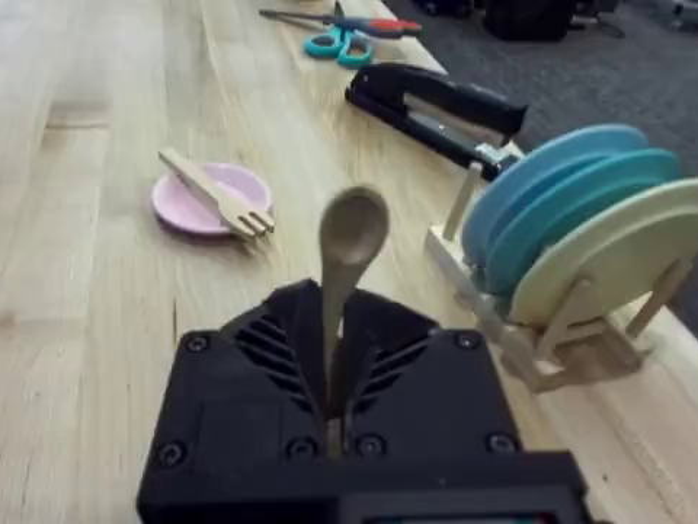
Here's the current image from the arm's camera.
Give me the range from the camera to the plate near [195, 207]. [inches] 13.9 inches
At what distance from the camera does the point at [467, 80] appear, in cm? 284.8 centimeters
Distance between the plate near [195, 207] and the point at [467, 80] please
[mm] 2761 millimeters
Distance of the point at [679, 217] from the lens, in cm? 24.0 centimeters
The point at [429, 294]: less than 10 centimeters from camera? nope
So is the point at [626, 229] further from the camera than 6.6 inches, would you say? yep
